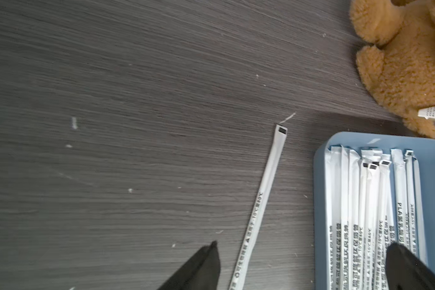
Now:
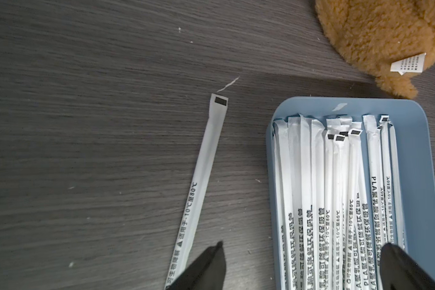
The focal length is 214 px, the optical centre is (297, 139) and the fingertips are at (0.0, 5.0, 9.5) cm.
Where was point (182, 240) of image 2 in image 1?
[249, 237]
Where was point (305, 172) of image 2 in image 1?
[344, 192]
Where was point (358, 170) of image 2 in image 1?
[386, 196]
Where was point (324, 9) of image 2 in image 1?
[364, 63]
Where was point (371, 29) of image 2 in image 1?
[402, 82]
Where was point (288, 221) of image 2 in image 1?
[329, 233]
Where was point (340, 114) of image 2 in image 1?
[372, 146]
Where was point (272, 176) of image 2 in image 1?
[319, 193]
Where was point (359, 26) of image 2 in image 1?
[392, 79]
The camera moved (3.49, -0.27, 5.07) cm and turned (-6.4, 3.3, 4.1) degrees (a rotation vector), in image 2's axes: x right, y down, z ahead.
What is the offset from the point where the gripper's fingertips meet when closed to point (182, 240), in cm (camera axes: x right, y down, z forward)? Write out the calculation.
Same point in image 1: (249, 237)
Lens distortion: small
Corrected for the turn = (249, 237) rotated by (6.4, -3.3, -4.1) degrees = (244, 214)
Parallax in x = 244 - 182 = 62 px
Pixels from centre = 244 - 297 = -53 px
Depth = (focal length · move right - pixels from centre · move ahead) / parallax = (214 · 3.49 - (-53) · 5.07) / 62 = (746.86 - (-268.71)) / 62 = 1015.57 / 62 = 16.4 cm
Right of the camera ≈ -8.8 cm
Down from the camera ≈ 7.3 cm
Offset = (right, down, depth) - fingertips = (-8.8, 7.3, 16.4) - (0.0, 5.0, 9.5) = (-8.8, 2.3, 6.9) cm
Is that point where the fingertips would close? no
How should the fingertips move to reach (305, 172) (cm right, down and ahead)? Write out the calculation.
Same point in image 1: (344, 192)
Lens distortion: small
Corrected for the turn = (344, 192) rotated by (6.4, -3.3, -4.1) degrees = (333, 164)
Parallax in x = 333 - 305 = 28 px
Pixels from centre = 333 - 297 = 36 px
Depth = (focal length · move right - pixels from centre · move ahead) / parallax = (214 · 3.49 - 36 · 5.07) / 28 = (746.86 - 182.52) / 28 = 564.34 / 28 = 20.2 cm
Right of the camera ≈ 0.8 cm
Down from the camera ≈ 2.9 cm
Offset = (right, down, depth) - fingertips = (0.8, 2.9, 20.2) - (0.0, 5.0, 9.5) = (0.8, -2.1, 10.7) cm
Is that point where the fingertips would close? no
